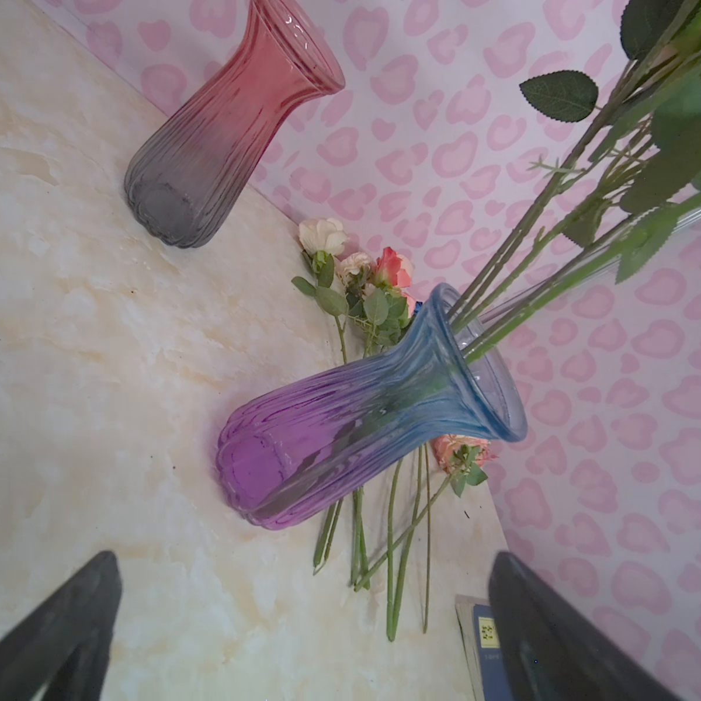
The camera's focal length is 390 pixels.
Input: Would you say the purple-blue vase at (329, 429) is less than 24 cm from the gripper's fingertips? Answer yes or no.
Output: yes
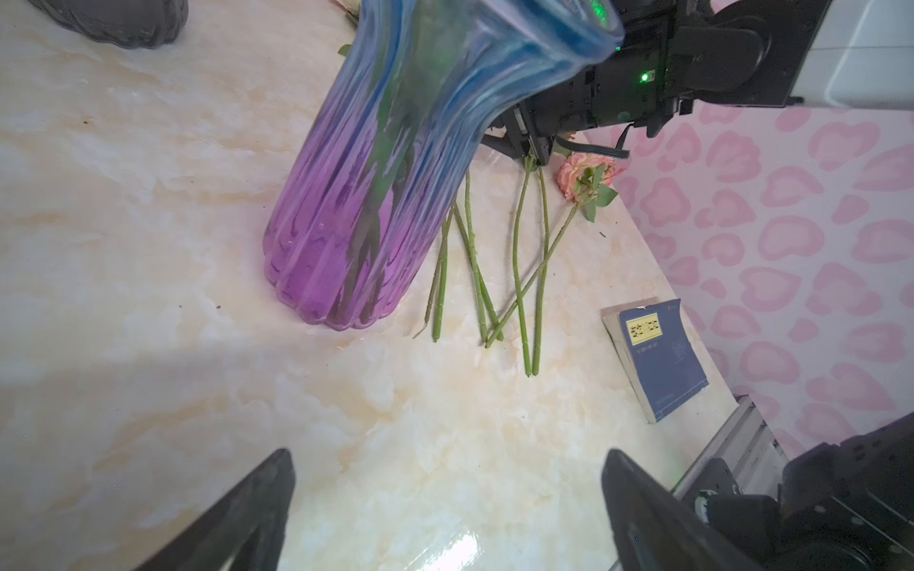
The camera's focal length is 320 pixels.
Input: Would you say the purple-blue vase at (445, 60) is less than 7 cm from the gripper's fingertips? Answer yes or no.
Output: no
